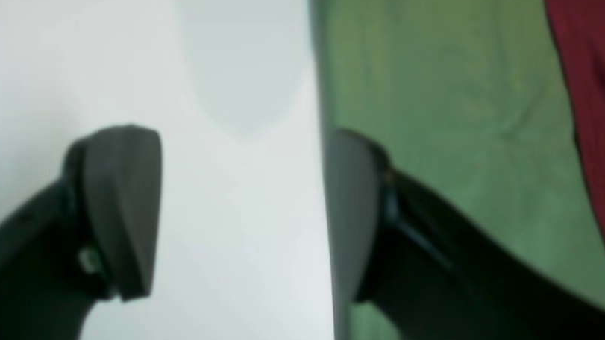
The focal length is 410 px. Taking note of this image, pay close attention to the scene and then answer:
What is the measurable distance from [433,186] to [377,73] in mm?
83

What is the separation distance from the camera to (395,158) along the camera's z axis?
0.28 m

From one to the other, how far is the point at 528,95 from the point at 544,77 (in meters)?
0.02

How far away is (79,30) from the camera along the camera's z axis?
231 millimetres

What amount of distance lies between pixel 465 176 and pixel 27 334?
0.28m

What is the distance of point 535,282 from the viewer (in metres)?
0.07

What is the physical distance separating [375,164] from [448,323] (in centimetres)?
3.3

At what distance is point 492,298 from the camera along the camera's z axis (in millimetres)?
62

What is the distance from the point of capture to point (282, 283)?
24.5 centimetres

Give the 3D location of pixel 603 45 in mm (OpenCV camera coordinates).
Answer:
(224, -94, 347)

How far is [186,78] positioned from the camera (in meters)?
0.25

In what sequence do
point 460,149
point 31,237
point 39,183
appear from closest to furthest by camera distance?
point 31,237, point 39,183, point 460,149

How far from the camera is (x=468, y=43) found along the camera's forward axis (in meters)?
0.31

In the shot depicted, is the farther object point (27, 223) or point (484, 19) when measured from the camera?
point (484, 19)

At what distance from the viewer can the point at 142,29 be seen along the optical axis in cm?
24.3

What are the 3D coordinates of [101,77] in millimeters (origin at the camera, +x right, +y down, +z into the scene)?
(-120, -55, 231)

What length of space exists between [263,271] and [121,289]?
16.6 cm

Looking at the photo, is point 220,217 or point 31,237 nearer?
point 31,237

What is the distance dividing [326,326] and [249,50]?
17.8cm

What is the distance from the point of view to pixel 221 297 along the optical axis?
0.765 feet

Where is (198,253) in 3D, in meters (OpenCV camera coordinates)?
(-0.061, 0.049, 0.233)

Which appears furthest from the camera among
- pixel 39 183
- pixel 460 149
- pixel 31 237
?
pixel 460 149
